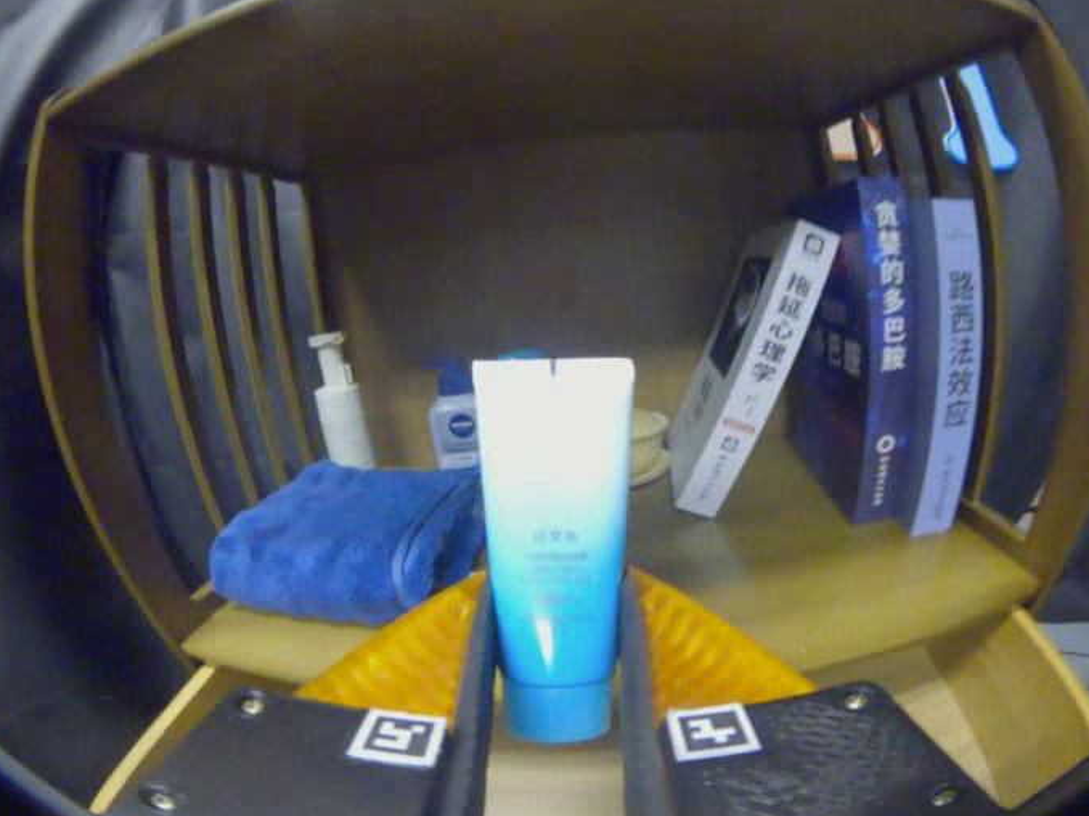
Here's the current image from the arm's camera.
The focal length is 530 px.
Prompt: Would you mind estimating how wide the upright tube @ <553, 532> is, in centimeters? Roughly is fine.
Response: Maybe 3 centimeters.

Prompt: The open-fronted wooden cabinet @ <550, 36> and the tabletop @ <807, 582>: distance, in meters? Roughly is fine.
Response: Looks like 0.39 meters.

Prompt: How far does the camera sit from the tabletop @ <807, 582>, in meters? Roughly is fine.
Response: Its depth is about 0.27 meters.

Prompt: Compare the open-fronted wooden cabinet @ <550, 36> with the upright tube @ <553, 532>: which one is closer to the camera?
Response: That would be the upright tube.

